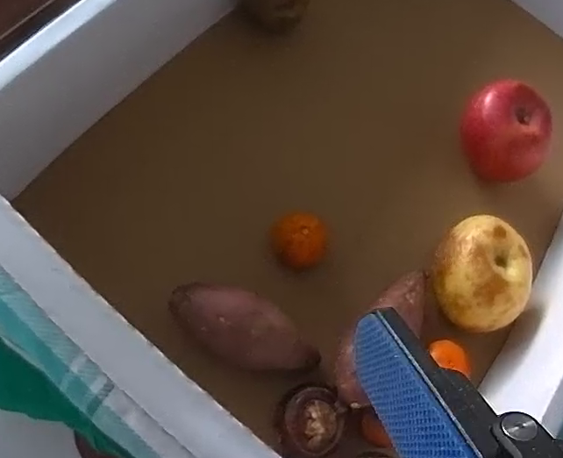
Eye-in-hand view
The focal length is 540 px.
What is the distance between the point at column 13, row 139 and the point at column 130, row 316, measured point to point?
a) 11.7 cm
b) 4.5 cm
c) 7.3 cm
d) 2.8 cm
a)
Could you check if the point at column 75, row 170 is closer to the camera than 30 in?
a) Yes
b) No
a)
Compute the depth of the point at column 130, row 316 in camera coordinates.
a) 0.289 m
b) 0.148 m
a)
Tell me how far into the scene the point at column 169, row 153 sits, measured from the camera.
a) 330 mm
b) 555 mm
a)
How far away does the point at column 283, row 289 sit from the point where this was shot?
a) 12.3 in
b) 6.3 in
a)
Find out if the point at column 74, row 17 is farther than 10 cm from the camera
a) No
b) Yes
b)
